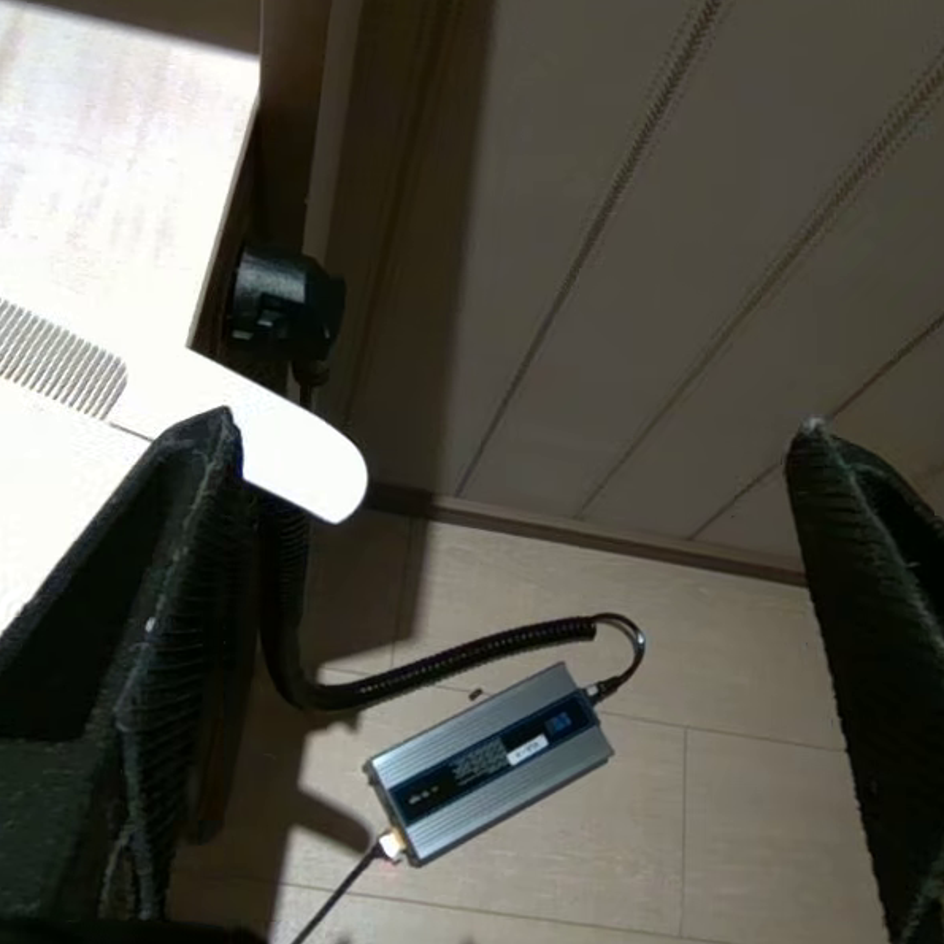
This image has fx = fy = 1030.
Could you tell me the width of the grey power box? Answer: Width-wise, the grey power box comes in at 116 millimetres.
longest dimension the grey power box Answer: The longest visible dimension of the grey power box is 244 millimetres.
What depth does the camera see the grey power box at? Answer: The z-distance from the camera to the grey power box is 1092 millimetres.
